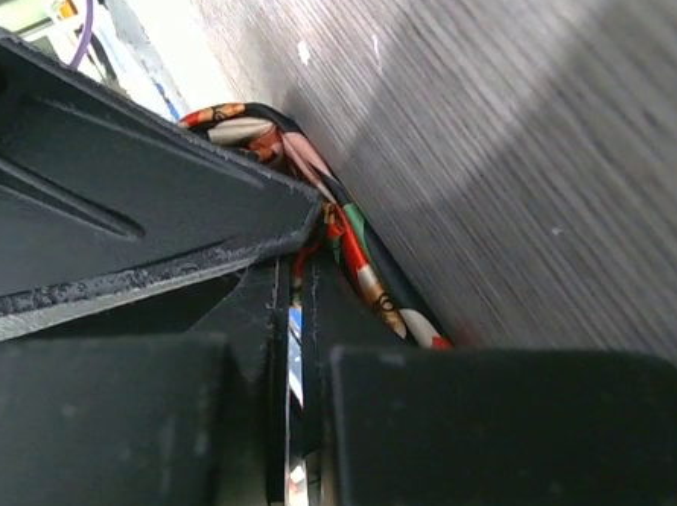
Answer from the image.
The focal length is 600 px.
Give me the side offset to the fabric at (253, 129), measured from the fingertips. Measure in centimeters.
left by 1.1 centimeters
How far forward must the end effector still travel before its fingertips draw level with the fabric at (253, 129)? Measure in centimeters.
1.6 centimeters
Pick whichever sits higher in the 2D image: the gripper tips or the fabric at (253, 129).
the fabric at (253, 129)
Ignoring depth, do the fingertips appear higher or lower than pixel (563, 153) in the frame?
lower
